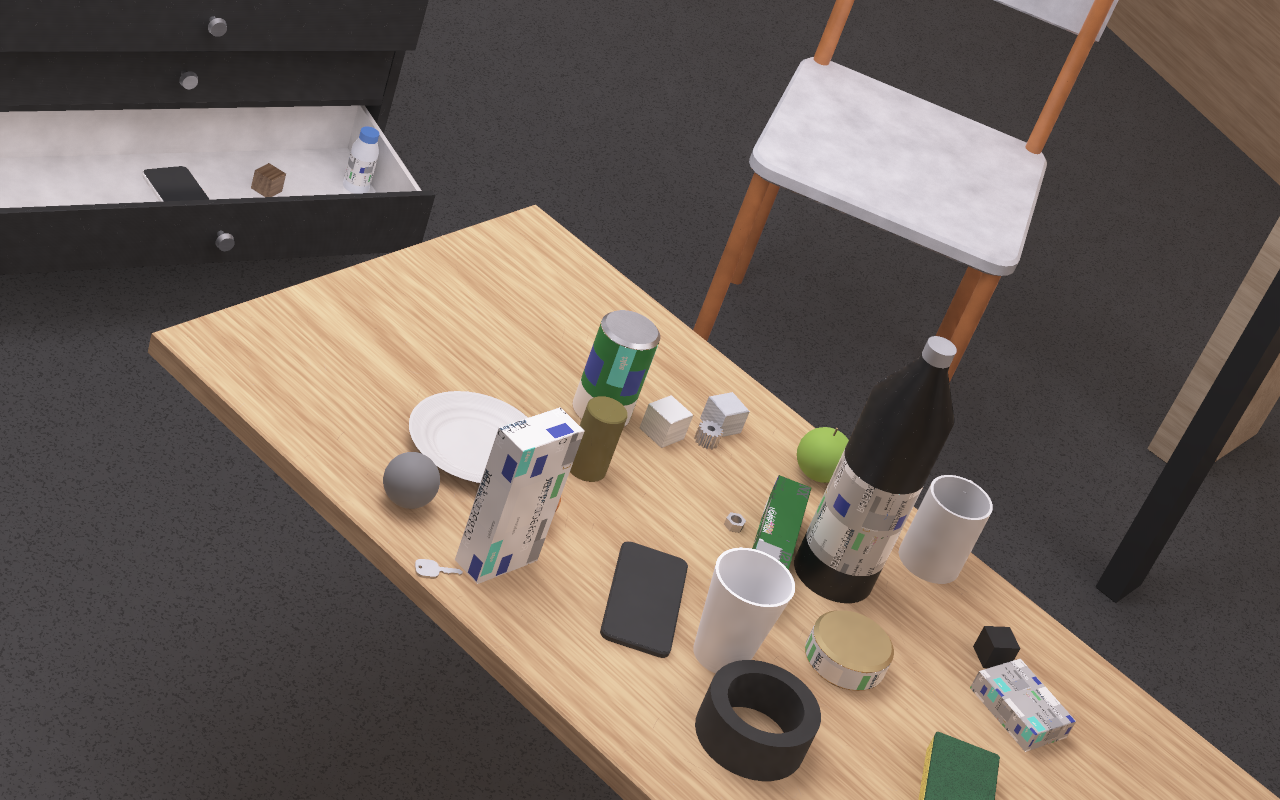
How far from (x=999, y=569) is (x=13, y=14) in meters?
1.706

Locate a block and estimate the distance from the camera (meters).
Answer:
(996,646), 2.231 meters

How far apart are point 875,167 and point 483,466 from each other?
1.322 metres

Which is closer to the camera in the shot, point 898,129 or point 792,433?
point 792,433

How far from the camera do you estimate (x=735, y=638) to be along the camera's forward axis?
82.03 inches

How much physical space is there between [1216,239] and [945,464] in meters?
1.239

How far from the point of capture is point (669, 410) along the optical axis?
7.777 ft

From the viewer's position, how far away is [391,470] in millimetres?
2147

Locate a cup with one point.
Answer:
[741,606]

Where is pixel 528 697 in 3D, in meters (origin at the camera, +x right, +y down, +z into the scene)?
(-0.105, 0.280, 2.042)

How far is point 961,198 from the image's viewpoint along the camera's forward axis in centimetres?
339.1

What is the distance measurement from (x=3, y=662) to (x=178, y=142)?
1.008 metres

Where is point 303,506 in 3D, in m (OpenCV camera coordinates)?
(-0.478, 0.151, 3.089)

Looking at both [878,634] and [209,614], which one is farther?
[209,614]

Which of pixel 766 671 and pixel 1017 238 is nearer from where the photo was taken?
pixel 766 671

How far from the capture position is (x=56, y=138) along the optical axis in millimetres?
3286

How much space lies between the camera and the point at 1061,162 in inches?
181.92

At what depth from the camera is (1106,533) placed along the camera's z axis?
3.617m

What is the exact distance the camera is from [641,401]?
2430 mm
